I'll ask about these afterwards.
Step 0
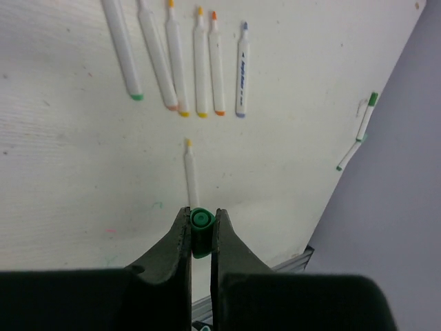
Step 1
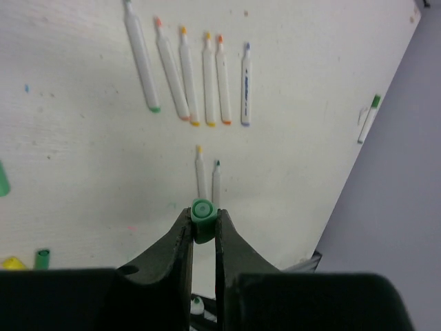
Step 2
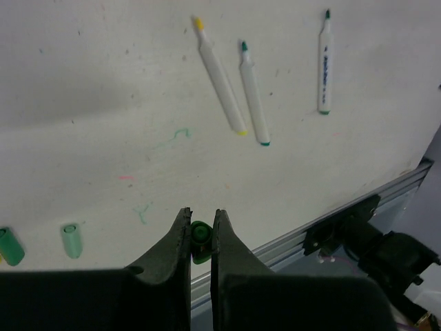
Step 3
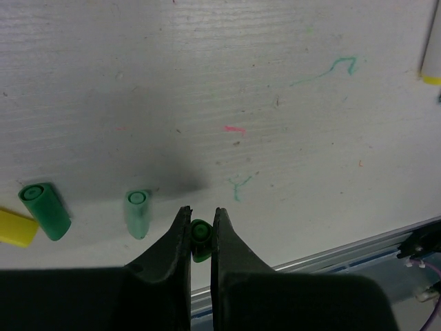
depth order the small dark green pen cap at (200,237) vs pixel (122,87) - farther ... the small dark green pen cap at (200,237)
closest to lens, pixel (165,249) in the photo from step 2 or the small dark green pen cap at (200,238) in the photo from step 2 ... pixel (165,249) in the photo from step 2
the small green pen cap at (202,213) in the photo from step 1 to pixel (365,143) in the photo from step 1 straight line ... 762 millimetres
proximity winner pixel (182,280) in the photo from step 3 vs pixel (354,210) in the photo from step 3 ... pixel (182,280) in the photo from step 3
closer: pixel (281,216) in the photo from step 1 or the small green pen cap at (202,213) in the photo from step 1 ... the small green pen cap at (202,213) in the photo from step 1
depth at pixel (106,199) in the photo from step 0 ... 283 millimetres
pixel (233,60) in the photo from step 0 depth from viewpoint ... 314 millimetres
